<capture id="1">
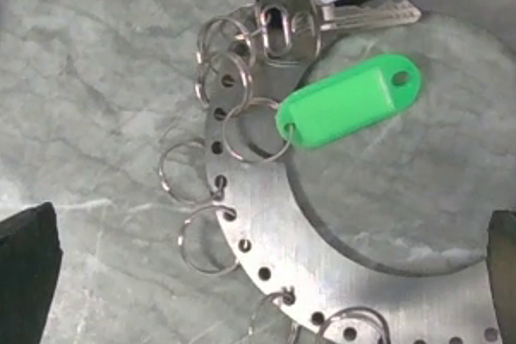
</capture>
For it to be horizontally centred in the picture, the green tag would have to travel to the left.
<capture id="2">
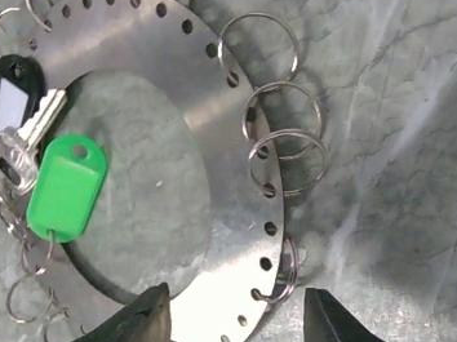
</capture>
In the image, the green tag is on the left.
